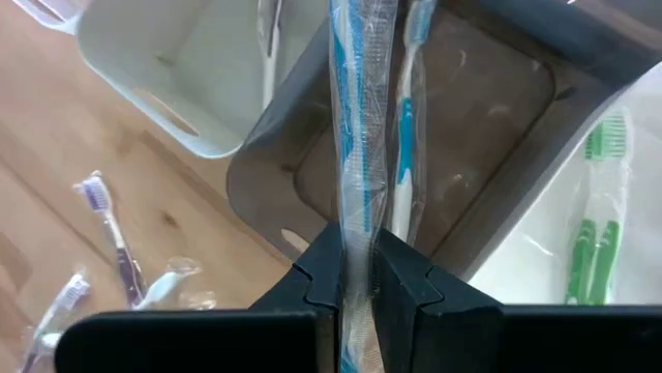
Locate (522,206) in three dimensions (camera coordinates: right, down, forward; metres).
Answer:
(0.103, 0.012, 0.178)

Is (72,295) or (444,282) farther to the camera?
(72,295)

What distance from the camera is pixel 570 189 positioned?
8.45 inches

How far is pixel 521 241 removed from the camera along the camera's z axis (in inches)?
8.81

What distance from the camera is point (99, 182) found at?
29.8 centimetres

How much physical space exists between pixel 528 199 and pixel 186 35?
0.881 ft

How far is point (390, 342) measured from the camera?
0.078 metres

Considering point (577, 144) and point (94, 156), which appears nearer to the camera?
point (577, 144)

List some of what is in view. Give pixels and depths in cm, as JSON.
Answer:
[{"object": "pale bin", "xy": [177, 72], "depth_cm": 27.6}, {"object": "smoky grey bin", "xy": [486, 114], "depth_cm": 22.8}, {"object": "milky white bin", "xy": [533, 259], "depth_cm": 22.3}, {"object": "blue-bristled toothbrush", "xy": [356, 123], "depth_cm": 7.6}]

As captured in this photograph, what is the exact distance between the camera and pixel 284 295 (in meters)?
0.062

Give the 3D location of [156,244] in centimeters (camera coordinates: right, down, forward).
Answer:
(-14.9, 5.2, 29.0)

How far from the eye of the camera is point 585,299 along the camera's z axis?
8.07 inches

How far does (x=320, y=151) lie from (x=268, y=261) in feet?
0.316

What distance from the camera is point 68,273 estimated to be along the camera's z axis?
0.311 m

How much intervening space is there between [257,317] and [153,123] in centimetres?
30.1

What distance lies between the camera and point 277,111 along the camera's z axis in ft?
0.620

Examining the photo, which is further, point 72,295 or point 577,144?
point 72,295

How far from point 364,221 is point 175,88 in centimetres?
25.1
